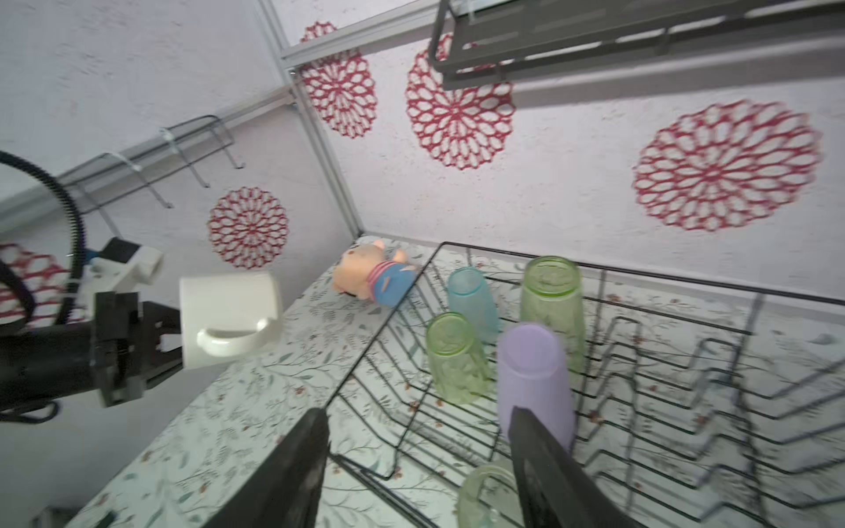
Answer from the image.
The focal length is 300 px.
**To bring the white mug within the gripper's grasp, should the gripper travel toward the camera image's right side?**
no

**If we keep only the pixel columns to the left of the white mug's center, is the lilac tumbler's center kept?**
no

